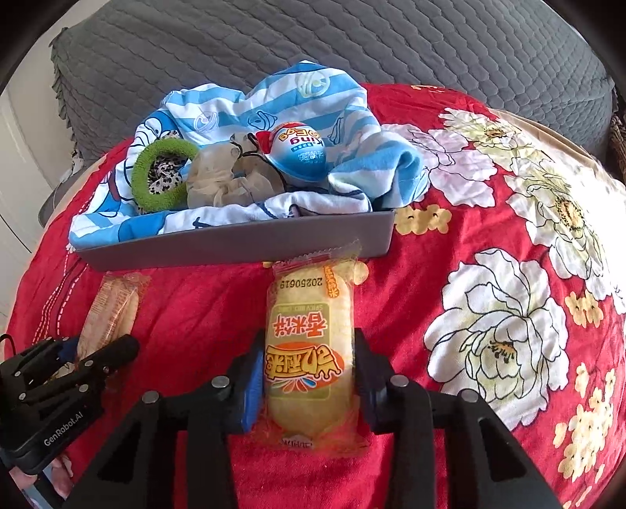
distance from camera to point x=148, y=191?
17.8 cm
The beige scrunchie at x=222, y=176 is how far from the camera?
15.8 cm
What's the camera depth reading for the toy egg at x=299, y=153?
15.6 cm
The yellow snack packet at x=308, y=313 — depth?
10.3 cm
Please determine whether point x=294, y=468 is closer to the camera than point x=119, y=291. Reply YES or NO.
YES
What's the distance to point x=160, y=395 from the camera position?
6.3 cm
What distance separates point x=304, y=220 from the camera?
12.2 cm
